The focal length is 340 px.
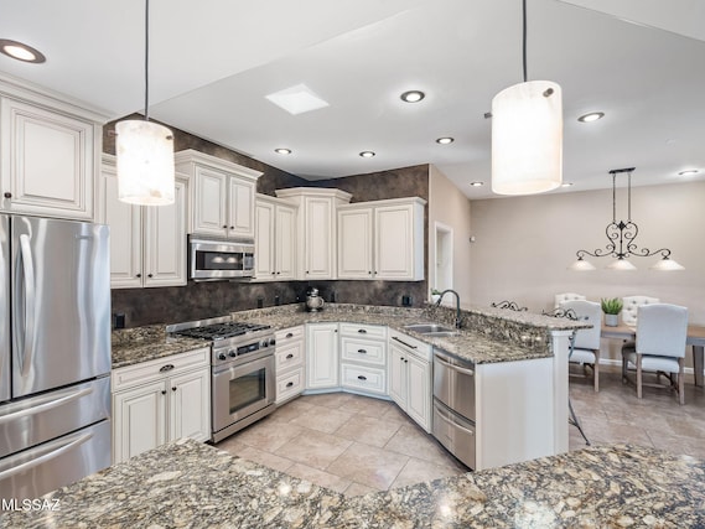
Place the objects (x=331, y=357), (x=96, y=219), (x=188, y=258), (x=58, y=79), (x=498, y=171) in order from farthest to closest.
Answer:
(x=331, y=357) → (x=188, y=258) → (x=96, y=219) → (x=58, y=79) → (x=498, y=171)

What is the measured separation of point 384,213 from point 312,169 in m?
1.15

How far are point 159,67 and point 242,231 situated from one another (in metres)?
1.84

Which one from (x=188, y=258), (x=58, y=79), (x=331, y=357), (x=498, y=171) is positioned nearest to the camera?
(x=498, y=171)

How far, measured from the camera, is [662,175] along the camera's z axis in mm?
4698

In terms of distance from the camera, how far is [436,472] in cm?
247

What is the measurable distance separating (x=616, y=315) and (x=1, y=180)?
20.5ft

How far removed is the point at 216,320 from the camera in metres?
3.49

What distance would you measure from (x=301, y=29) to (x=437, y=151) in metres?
2.63

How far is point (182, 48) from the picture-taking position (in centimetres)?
158

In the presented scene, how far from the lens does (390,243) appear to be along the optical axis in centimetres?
417

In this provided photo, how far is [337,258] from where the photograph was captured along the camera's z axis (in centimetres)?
448

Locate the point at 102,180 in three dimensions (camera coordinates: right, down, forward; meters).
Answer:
(-1.65, -0.56, 2.23)

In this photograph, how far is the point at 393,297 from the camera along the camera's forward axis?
4433 mm

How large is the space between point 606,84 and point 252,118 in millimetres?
2699

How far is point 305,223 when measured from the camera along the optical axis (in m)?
4.32

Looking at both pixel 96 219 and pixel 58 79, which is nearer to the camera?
pixel 58 79

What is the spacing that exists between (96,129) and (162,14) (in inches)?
45.5

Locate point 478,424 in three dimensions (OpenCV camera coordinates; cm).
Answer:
(86, 109, 234)

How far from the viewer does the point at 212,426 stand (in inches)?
108

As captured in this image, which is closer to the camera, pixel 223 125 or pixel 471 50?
pixel 471 50

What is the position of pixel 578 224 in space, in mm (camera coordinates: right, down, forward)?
(3716, -654, 5672)

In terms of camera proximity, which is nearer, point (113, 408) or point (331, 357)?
point (113, 408)
